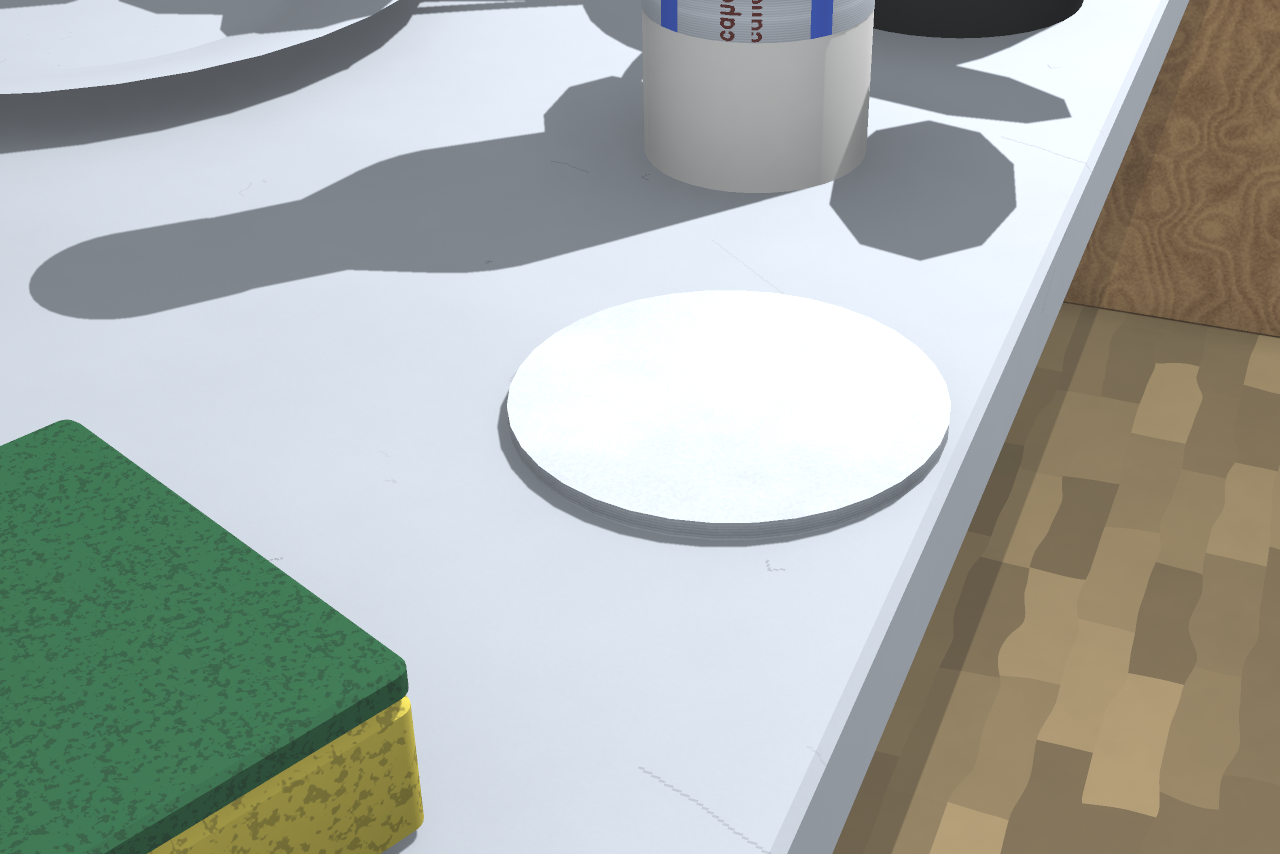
- Which lies at a shorter distance from the camera: the coaster at [728, 415] or the surface at [29, 89]?
- the coaster at [728, 415]
- Need the farther of the surface at [30, 568] and the surface at [787, 84] from the camera.
- the surface at [787, 84]
- What's the spatial distance between the surface at [30, 568] and the coaster at [728, 415]?
- 142 mm
- Give the depth of the surface at [169, 491] relative to the camera.
- 281 mm
- Let me know whether the surface at [874, 257] is farther from the camera than 910 mm.
- no
- Looking at this photo, what's the depth of the surface at [86, 788]?
- 225 mm
- the depth at the surface at [1017, 447]?
- 1616 mm
